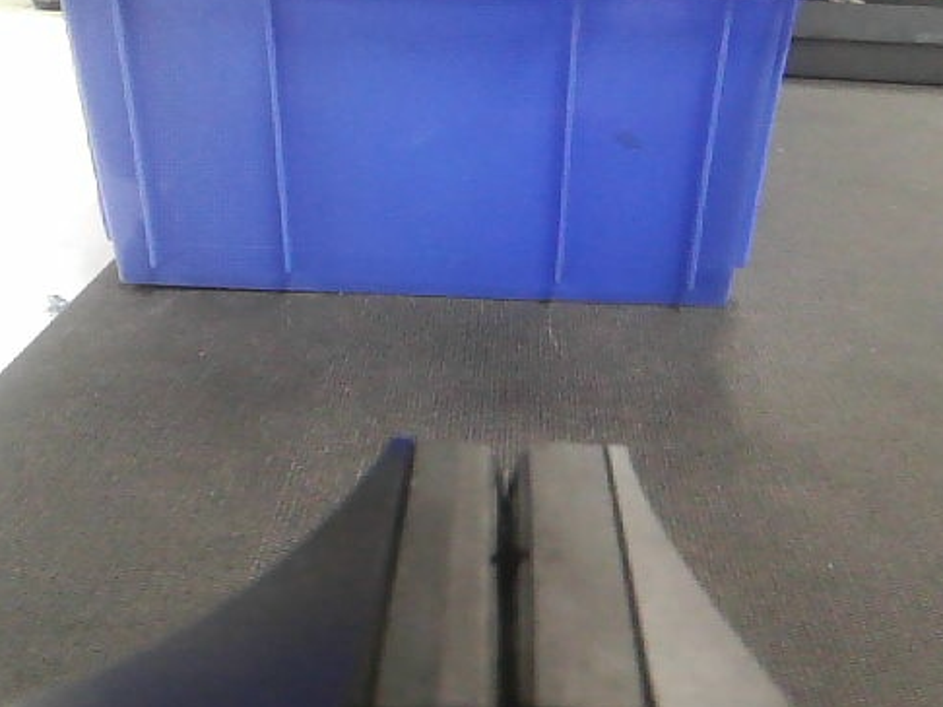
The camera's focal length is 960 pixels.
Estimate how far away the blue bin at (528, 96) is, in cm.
44.3
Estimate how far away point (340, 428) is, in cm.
37.8
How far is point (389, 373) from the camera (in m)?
0.418
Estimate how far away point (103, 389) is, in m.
0.400
